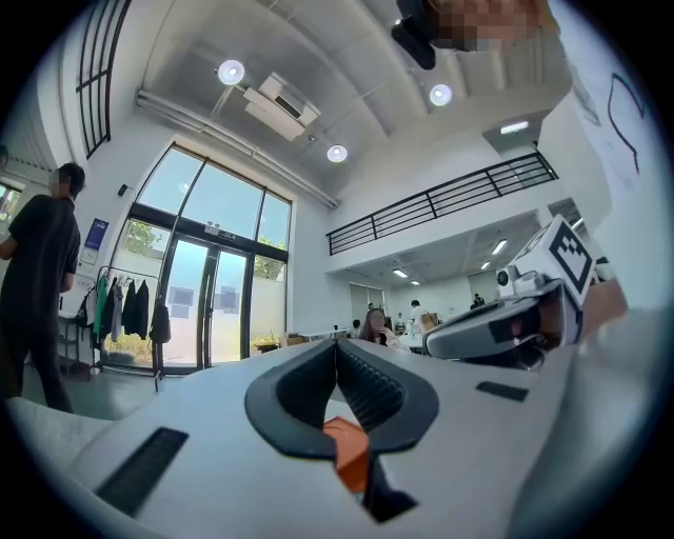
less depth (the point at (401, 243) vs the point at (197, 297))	the point at (197, 297)
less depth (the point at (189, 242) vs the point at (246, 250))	the point at (189, 242)
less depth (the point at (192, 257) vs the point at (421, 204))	the point at (192, 257)
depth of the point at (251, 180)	3.48 m
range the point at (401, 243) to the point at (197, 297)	4.19 m
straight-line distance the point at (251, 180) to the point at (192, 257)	2.38 m
